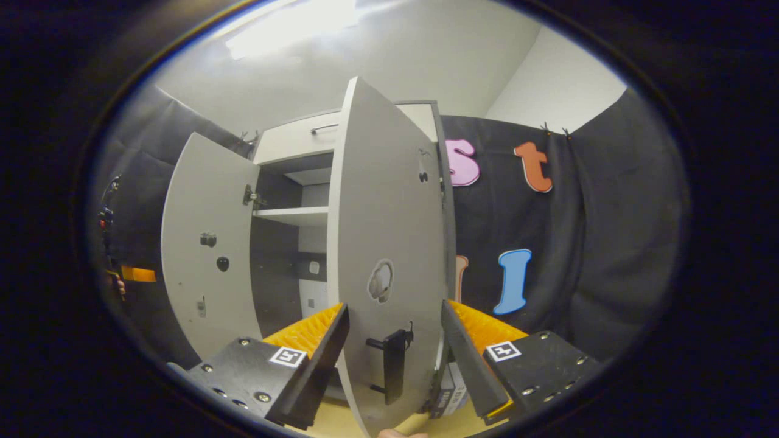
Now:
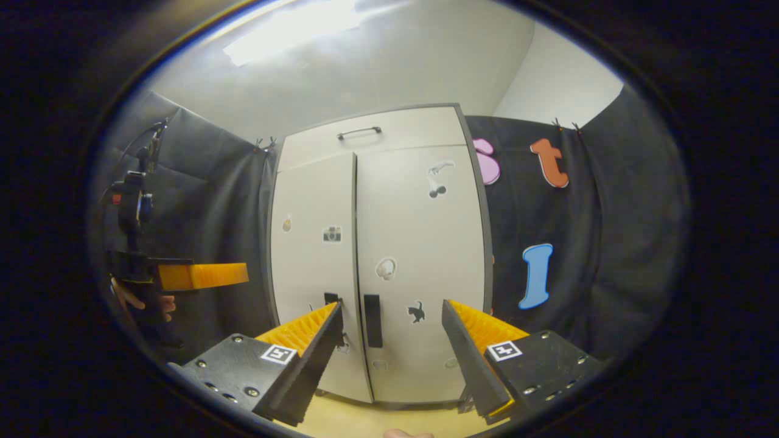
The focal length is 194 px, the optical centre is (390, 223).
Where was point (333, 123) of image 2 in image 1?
[311, 118]
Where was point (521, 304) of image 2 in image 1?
[495, 309]
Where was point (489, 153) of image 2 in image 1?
[470, 154]
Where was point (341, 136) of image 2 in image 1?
[314, 131]
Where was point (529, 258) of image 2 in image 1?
[505, 263]
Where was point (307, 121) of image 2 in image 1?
[296, 117]
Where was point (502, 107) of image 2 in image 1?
[493, 111]
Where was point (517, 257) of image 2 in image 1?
[491, 262]
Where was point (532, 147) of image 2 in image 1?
[516, 150]
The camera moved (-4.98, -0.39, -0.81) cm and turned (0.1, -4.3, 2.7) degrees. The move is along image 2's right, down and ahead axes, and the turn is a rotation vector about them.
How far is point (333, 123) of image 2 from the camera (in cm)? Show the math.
Same point in image 1: (311, 118)
Lens distortion: too large to triangulate
Depth ≈ 47.6 cm
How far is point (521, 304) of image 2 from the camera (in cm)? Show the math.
Same point in image 1: (495, 309)
Lens distortion: too large to triangulate
Depth ≈ 57.2 cm
